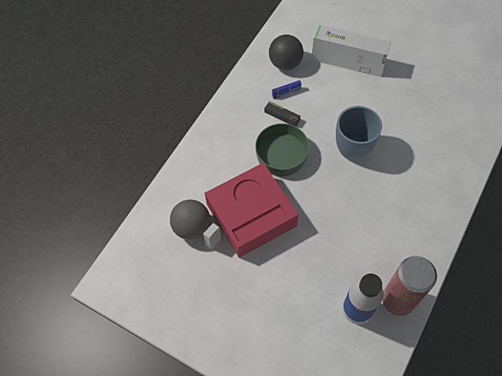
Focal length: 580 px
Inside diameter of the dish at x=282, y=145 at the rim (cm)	9.1
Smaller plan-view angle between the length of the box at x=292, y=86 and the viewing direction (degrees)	71
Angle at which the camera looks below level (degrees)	63
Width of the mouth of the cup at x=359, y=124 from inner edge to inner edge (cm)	6.8
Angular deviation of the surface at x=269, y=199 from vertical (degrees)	90
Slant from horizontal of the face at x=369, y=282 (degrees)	0
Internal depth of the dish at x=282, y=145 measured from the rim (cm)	2.7
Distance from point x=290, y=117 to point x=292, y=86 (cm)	6.6
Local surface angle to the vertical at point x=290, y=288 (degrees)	90
